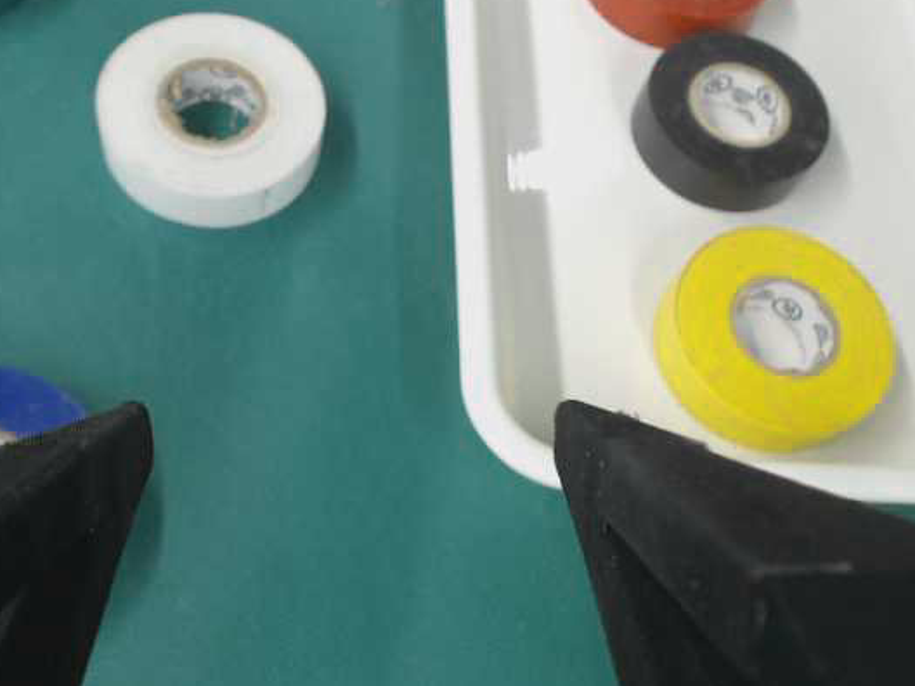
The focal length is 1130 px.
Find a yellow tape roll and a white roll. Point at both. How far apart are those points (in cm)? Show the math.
Yellow tape roll: pixel (775, 331), depth ~ 37.0 cm
White roll: pixel (196, 177), depth ~ 36.0 cm
Difference across the image ~ 19.5 cm
Depth difference = 37.0 - 36.0 = 1.0 cm
Distance = sqrt(difference across the image**2 + depth difference**2) = sqrt(19.5**2 + 1.0**2) = 19.5 cm
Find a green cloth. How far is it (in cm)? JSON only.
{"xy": [343, 584], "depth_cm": 32.7}
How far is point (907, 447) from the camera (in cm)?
36.9
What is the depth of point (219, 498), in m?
0.333
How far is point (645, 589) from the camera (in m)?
0.129
